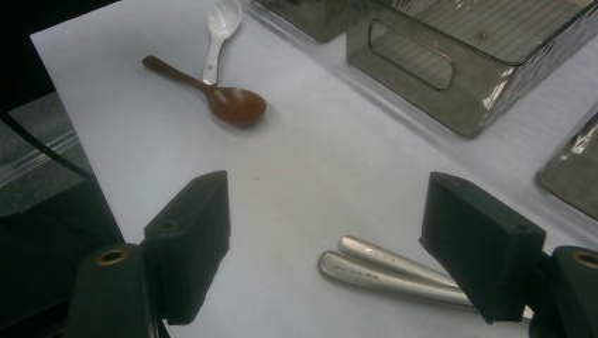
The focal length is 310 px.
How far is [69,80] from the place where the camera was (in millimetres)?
343

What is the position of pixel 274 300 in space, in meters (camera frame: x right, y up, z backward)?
(-0.016, -0.085, -0.198)

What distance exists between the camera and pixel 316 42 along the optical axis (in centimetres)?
34.2

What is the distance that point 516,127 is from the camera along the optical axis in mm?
254

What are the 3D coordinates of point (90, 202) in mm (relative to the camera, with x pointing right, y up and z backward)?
(-272, -43, -398)

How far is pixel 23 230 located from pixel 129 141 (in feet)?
0.37

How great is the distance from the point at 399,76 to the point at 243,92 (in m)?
0.14

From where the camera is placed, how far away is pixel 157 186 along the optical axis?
0.26m

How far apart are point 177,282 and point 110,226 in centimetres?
23.7

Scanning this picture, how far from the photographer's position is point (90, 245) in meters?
0.25

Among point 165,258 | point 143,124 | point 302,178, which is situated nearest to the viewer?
point 165,258

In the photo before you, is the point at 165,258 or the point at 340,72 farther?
the point at 340,72

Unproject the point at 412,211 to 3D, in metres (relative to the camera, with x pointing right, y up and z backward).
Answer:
(0.083, -0.031, -0.223)

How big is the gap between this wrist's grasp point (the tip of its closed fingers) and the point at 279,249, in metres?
0.12

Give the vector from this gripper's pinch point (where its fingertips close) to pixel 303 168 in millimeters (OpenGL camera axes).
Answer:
(-5, 7, -139)

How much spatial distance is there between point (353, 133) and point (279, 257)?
0.12 m

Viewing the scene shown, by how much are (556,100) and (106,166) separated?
401 millimetres

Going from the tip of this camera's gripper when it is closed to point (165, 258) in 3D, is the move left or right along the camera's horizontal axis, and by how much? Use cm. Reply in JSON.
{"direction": "left", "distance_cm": 3.7}

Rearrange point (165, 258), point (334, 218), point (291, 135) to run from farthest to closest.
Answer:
point (291, 135)
point (334, 218)
point (165, 258)

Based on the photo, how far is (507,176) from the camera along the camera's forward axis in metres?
0.23

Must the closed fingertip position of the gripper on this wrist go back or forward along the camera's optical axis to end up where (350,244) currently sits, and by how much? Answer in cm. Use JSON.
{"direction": "forward", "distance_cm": 9.8}

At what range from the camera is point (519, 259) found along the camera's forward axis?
6.7 cm

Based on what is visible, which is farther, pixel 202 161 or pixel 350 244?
pixel 202 161

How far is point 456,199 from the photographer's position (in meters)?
0.08

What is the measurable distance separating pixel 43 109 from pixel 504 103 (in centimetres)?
152.5

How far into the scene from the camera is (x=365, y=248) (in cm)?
20.8

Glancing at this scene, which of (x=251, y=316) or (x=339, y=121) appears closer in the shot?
(x=251, y=316)
